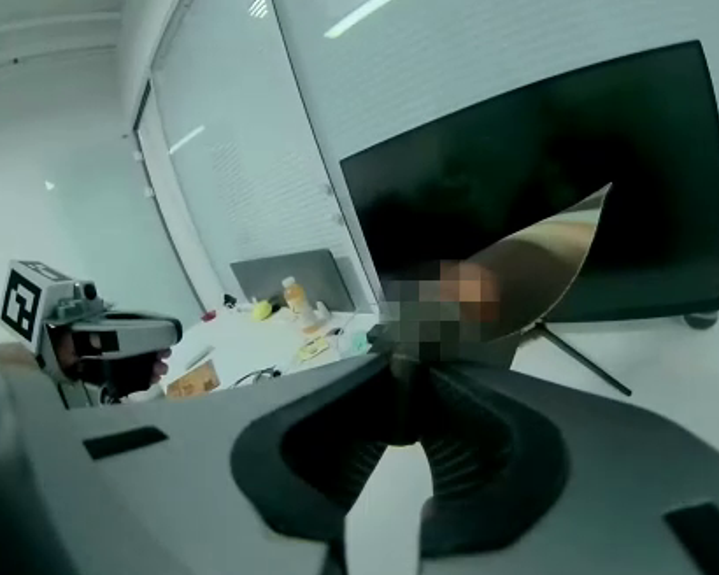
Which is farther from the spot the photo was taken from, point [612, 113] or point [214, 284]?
point [214, 284]
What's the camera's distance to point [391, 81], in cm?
about 47.5 centimeters
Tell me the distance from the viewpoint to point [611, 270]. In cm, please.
about 26.7 centimeters
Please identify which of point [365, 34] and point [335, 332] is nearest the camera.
point [365, 34]
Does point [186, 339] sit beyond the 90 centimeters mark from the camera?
yep
